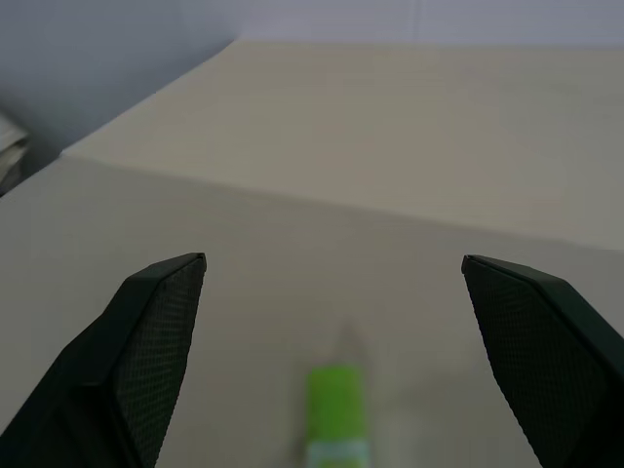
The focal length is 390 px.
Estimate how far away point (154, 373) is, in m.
0.07
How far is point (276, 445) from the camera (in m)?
0.16
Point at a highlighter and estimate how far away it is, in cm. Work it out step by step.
Position in the image: (338, 418)
Endpoints: (306, 416), (365, 416)
Span in the image = 365 − 306 = 59 px
True span ≈ 2.5 cm
Depth = focal length × true span / span in the image = 390 × 2.5 / 59 = 16.5 cm
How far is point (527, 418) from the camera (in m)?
0.07
